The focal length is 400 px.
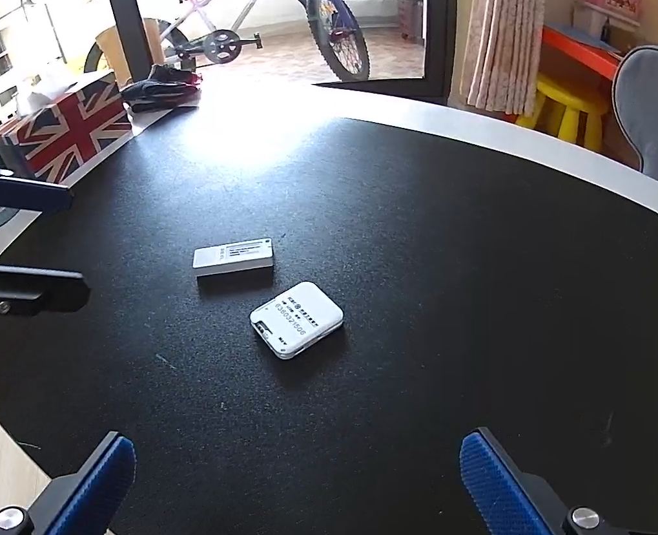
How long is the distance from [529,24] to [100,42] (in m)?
1.534

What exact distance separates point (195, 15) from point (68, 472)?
5.430 feet

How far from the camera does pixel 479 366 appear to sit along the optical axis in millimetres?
213

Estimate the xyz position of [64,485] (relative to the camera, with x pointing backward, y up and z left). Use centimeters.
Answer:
(-6.8, -5.0, 6.2)

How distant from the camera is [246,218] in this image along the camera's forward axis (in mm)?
316

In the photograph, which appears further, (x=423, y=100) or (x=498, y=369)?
(x=423, y=100)

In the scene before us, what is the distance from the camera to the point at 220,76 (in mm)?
1502

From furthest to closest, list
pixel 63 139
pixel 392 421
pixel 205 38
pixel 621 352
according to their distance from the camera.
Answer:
1. pixel 205 38
2. pixel 63 139
3. pixel 621 352
4. pixel 392 421

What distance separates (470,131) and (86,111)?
46.1 centimetres

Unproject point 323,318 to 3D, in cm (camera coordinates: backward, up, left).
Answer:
(-23.2, -3.0, 0.3)

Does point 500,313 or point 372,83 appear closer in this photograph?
point 500,313

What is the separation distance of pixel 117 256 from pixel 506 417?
305 mm

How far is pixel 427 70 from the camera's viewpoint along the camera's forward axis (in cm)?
137.7

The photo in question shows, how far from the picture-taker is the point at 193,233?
0.307m

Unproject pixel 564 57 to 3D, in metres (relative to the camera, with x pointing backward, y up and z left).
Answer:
(-1.140, 0.808, -0.877)

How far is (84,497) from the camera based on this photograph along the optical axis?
6.7 cm

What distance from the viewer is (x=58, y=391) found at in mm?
207

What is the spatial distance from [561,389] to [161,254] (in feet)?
0.972

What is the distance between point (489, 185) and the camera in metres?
0.341

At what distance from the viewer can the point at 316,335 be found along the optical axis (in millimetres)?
224

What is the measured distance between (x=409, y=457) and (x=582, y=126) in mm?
1402

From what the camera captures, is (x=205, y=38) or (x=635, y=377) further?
(x=205, y=38)

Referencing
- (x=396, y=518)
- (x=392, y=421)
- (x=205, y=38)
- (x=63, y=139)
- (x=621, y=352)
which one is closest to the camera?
(x=396, y=518)
